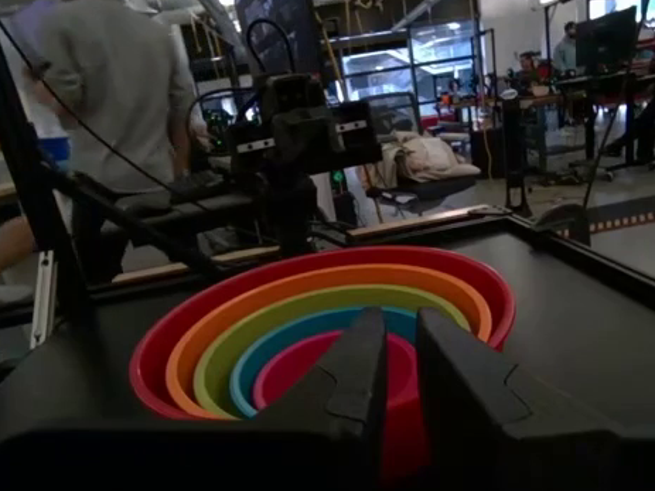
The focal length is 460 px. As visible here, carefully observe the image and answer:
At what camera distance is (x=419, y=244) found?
0.74 m

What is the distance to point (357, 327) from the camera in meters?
0.09

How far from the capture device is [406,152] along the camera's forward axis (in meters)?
2.87

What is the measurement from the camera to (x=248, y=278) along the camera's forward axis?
1.382ft

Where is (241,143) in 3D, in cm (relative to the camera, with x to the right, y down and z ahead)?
(-10.5, -12.5, 56.8)

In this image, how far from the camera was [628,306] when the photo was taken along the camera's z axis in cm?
44.6

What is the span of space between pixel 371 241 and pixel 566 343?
428 millimetres

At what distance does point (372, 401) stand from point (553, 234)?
0.64 metres

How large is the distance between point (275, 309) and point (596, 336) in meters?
0.29

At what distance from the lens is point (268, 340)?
375mm

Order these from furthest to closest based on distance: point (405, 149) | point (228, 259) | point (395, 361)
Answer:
point (405, 149)
point (228, 259)
point (395, 361)

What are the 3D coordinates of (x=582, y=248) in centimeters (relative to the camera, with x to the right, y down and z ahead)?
(32.7, 0.4, 56.7)

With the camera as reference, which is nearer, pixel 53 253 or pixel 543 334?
pixel 543 334

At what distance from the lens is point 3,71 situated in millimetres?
626

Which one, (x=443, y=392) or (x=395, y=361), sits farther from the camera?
(x=395, y=361)

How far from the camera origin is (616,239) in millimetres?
2866

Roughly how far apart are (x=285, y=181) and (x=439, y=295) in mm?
428

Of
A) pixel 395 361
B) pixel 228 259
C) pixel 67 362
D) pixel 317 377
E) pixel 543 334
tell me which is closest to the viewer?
pixel 317 377

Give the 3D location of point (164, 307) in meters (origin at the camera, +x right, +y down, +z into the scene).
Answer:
(-0.231, 0.089, 0.663)

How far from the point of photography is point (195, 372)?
0.33m

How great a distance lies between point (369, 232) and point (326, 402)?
78.0 centimetres

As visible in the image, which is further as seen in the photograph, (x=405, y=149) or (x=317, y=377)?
(x=405, y=149)

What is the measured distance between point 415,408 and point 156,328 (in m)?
0.21
